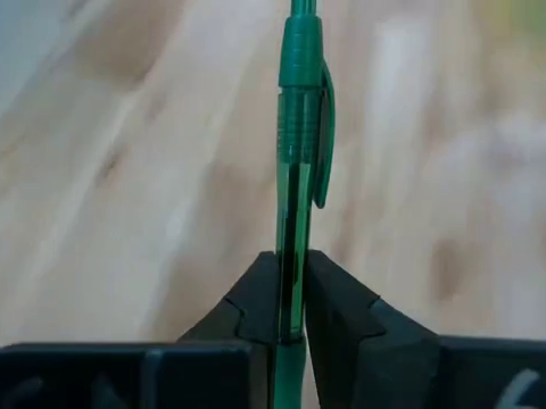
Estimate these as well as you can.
Could you check if the green pen @ (298, 135) is closer to the camera than 71 millimeters? no
How far is the desk @ (98, 170) from where the picture was taken? Roughly is fine. 155 millimeters
What is the distance between the desk @ (98, 170) and the spot at pixel (259, 71), measured point to point? Roughly is fine. 105 millimeters
Kindly provide the distance between the spot at pixel (308, 123) and the green pen @ (298, 135). Roughly is fine. 4 millimeters
Tell me the distance from the viewpoint to the spot at pixel (378, 113). Roughly is fine. 233 millimeters
Work out whether the spot at pixel (211, 272) or the spot at pixel (440, 274) is the more distant one. the spot at pixel (440, 274)
What's the as-the-crow-flies distance from the spot at pixel (369, 280) to the spot at pixel (378, 113)? Roughly is fine. 106 millimeters
